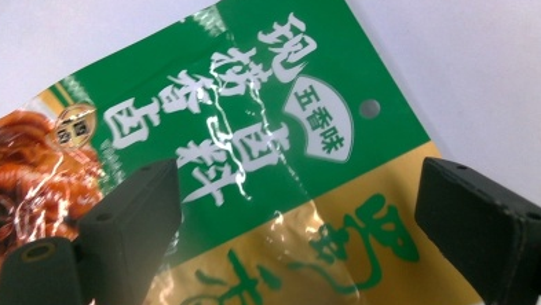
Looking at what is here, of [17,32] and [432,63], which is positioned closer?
[432,63]

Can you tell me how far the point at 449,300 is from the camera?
0.361 ft

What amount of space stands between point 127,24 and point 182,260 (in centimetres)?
12.7

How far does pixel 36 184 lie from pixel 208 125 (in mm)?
82

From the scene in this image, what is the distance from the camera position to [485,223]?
68 millimetres

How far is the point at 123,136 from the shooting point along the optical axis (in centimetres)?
13.4

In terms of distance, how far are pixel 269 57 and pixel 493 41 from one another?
10.7 centimetres

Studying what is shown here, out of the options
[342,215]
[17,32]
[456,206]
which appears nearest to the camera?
[456,206]

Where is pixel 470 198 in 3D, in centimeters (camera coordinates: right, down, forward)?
(4.8, 1.1, 7.2)

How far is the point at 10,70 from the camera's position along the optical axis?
163 millimetres

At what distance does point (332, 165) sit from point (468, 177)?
0.054m

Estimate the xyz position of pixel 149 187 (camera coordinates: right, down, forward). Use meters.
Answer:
(-0.031, 0.009, 0.078)

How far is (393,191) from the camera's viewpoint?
0.118m

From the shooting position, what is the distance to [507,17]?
0.143 meters

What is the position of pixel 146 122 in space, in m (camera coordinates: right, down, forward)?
(-0.055, -0.013, 0.134)

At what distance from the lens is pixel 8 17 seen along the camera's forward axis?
171 mm

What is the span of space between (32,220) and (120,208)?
0.315 ft

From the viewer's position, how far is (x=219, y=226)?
0.123 meters

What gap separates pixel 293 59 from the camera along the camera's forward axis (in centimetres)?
13.3

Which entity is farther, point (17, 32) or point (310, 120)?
point (17, 32)

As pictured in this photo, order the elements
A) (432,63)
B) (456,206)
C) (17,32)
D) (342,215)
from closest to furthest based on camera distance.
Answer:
1. (456,206)
2. (342,215)
3. (432,63)
4. (17,32)

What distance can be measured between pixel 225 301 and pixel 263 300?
1.6cm
